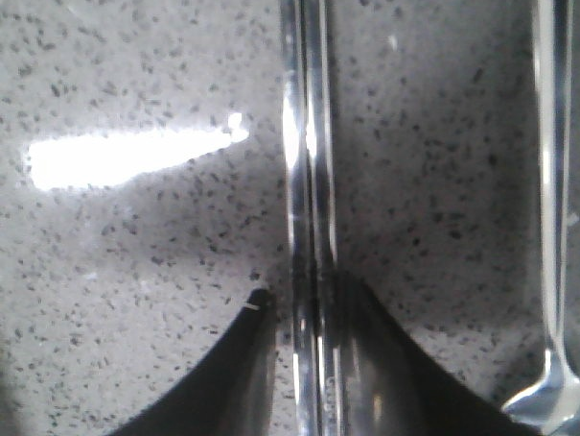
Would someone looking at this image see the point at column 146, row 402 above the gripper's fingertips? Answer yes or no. No.
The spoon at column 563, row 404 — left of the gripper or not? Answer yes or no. no
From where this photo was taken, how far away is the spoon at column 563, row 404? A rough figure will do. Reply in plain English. Relative to the camera, the spoon at column 563, row 404 sits at a depth of 5 inches.
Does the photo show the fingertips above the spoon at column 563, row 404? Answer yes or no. Yes.
